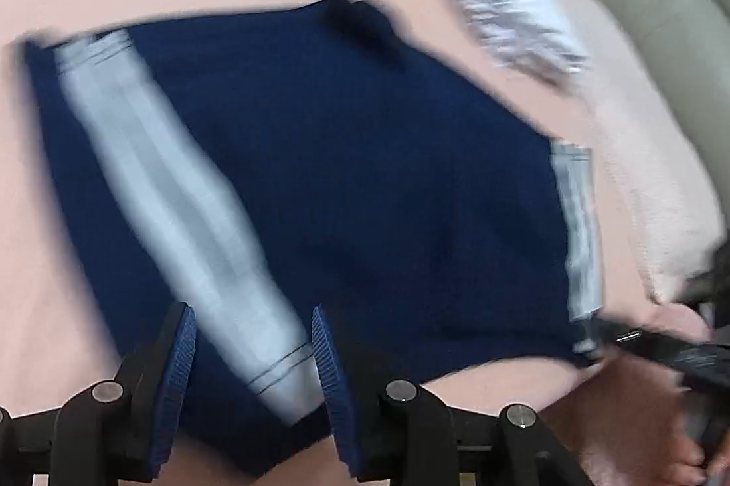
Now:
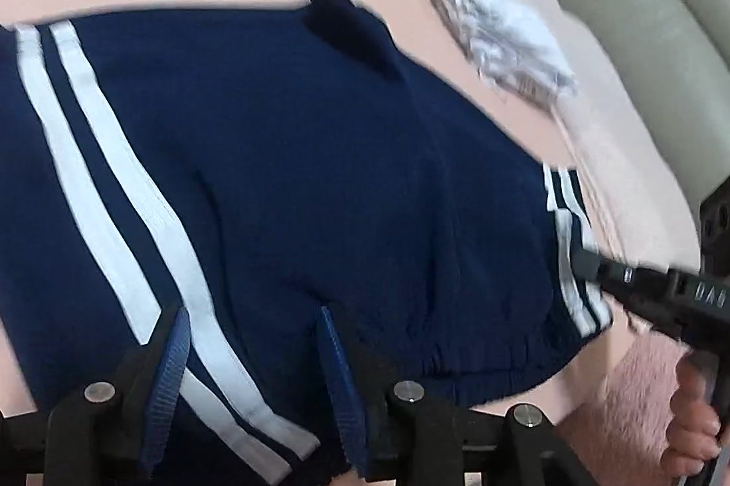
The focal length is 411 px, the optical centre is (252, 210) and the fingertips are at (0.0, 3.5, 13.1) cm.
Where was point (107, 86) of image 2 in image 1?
[155, 87]
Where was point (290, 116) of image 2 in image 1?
[317, 112]
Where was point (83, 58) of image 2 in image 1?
[134, 63]
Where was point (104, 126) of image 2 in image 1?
[154, 122]
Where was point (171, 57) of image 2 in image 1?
[209, 64]
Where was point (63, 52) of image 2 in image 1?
[116, 57]
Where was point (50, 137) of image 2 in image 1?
[109, 133]
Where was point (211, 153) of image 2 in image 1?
[252, 148]
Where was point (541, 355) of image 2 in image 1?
[551, 322]
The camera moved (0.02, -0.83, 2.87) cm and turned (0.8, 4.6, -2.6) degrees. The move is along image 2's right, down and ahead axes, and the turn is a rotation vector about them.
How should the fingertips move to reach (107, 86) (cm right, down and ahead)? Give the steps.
In image 1: (155, 87)
Lens distortion: too large to triangulate
Estimated depth ≈ 16.0 cm
Right of the camera ≈ -6.1 cm
Down from the camera ≈ -5.2 cm
From the fingertips = (right, down, depth) − fingertips = (-6.1, -5.2, 16.0) − (0.0, 3.5, 13.1) = (-6.1, -8.7, 2.9) cm
Would the fingertips close on that exact spot? no
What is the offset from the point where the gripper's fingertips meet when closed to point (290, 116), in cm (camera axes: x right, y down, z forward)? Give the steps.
In image 1: (317, 112)
Lens distortion: small
Without the rotation = (317, 112) rotated by (-0.8, -4.6, 2.6) degrees = (288, 121)
Parallax in y = 121 − 116 = 5 px, too small to triangulate
Estimated depth ≈ 17.3 cm
Right of the camera = (x − centre x) × depth / focal length = (290 − 252) × 17.3 / 411 = 1.6 cm
Down from the camera = (y − centre y) × depth / focal length = (116 − 210) × 17.3 / 411 = -4.0 cm
From the fingertips = (right, down, depth) − fingertips = (1.6, -4.0, 17.3) − (0.0, 3.5, 13.1) = (1.6, -7.5, 4.2) cm
Would the fingertips close on that exact spot? no
